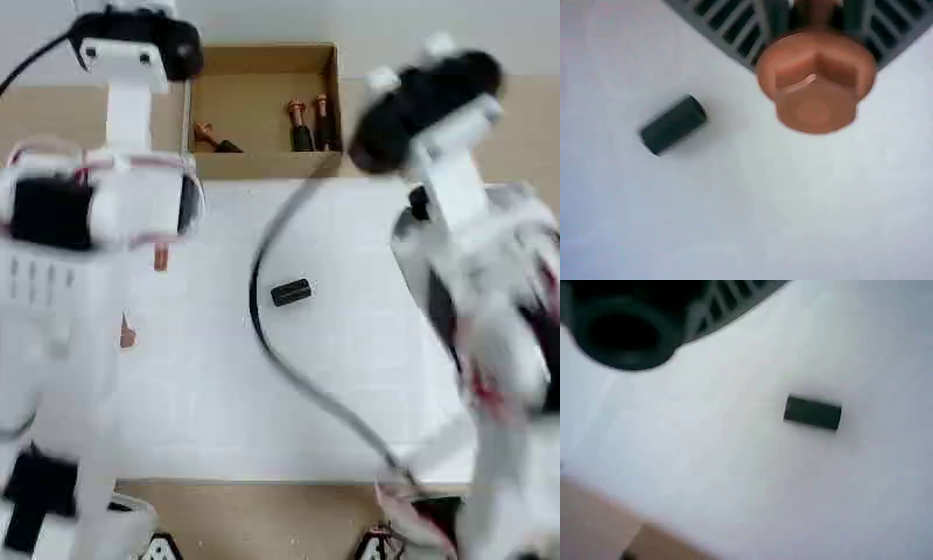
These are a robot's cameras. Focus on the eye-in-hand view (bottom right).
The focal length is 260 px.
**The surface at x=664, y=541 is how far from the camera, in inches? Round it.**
approx. 12 inches

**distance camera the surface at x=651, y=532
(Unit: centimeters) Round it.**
approx. 32 centimeters

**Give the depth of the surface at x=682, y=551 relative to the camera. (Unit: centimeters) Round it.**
approx. 32 centimeters

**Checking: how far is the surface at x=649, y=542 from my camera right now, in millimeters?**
approx. 310 millimeters

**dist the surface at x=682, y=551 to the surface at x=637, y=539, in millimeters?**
approx. 54 millimeters

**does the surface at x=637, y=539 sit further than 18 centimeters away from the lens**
yep

